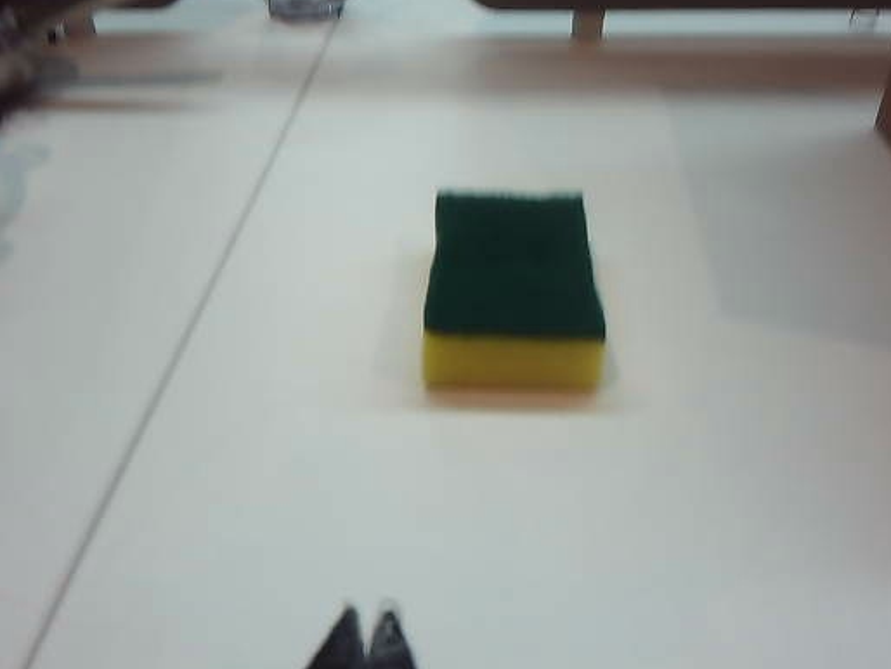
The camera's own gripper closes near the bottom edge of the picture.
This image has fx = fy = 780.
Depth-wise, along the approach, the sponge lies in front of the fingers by 20 centimetres.
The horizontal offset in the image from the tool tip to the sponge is 3 centimetres to the right.
